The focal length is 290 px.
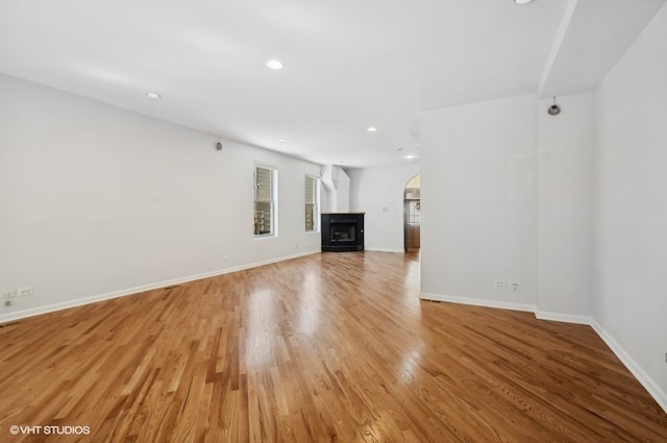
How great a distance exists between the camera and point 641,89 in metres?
2.14

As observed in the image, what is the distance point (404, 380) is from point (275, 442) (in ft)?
3.22

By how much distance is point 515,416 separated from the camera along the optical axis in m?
1.68

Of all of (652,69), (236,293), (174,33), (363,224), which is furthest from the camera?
(363,224)

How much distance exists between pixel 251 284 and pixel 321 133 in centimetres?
306

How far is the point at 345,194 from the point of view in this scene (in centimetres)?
952

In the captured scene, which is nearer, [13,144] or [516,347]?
[516,347]

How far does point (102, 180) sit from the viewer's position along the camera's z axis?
397 centimetres

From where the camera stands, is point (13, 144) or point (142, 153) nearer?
point (13, 144)

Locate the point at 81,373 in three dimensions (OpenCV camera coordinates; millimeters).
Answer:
(-1864, 1127, 2119)

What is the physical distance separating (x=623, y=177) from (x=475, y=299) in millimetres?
2071

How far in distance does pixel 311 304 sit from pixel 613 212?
10.9ft

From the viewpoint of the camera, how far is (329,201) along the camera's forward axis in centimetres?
954

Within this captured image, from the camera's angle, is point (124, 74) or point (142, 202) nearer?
point (124, 74)

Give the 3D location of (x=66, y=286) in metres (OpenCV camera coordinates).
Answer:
(-3.39, 0.82, 3.62)

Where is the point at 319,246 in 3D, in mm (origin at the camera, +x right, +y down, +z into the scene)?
(-445, 790, 9039)

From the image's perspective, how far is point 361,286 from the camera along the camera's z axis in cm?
480

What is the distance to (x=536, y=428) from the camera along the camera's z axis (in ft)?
5.17

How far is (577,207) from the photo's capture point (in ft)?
10.4

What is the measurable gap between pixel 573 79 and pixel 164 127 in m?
5.53

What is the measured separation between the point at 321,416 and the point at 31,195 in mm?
4114

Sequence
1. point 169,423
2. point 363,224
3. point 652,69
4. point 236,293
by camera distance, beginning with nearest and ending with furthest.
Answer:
point 169,423 < point 652,69 < point 236,293 < point 363,224

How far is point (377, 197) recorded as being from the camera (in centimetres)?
960
